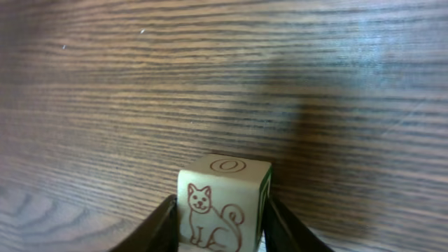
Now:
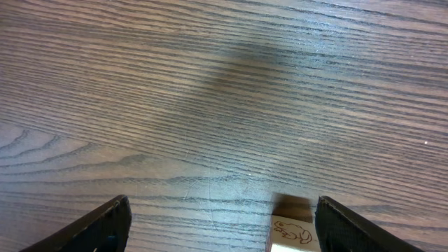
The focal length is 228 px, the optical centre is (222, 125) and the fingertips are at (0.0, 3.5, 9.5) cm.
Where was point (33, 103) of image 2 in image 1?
[63, 169]
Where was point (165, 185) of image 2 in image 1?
out of view
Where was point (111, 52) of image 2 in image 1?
[145, 99]
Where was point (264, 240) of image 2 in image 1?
out of view
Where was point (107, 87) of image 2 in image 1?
[141, 145]
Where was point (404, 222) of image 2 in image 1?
out of view
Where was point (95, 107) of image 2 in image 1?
[128, 172]
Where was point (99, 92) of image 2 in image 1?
[132, 153]
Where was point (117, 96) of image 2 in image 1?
[153, 158]
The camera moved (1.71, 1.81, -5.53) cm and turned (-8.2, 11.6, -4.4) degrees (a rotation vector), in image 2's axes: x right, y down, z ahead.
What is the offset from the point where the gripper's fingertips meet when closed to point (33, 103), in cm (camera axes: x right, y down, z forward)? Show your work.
Match in image 1: (63, 169)
Lens distortion: small
Corrected for the turn = (63, 169) rotated by (8.2, -11.6, 4.4) degrees = (-17, 125)
Disparity in x = -17 - 33 = -50 px
Pixels from centre = -17 - 222 = -239 px
Depth = (focal length · move right - pixels from centre · move ahead) / disparity = (228 · 1.71 - (-239) · (-5.53)) / (-50) = (389.88 - 1321.67) / (-50) = -931.79 / (-50) = 18.6 cm
Right of the camera ≈ -15.6 cm
Down from the camera ≈ -1.8 cm
From the fingertips = (right, down, depth) - fingertips = (-15.6, -1.8, 18.6) - (0.0, 3.5, 9.5) = (-15.6, -5.3, 9.1) cm
Would closing now pinch that exact spot? no
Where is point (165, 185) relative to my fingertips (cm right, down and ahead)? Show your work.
Match in image 1: out of view, so can't triangulate
Depth ≈ 18.0 cm
Right of the camera = (x - centre x) · depth / focal length = (165 - 222) · 18.0 / 228 = -4.5 cm
Down from the camera = (y - centre y) · depth / focal length = (185 - 125) · 18.0 / 228 = 4.7 cm
From the fingertips = (right, down, depth) - fingertips = (-4.5, 4.7, 18.0) - (0.0, 3.5, 9.5) = (-4.5, 1.2, 8.5) cm
Would closing now pinch that exact spot? no
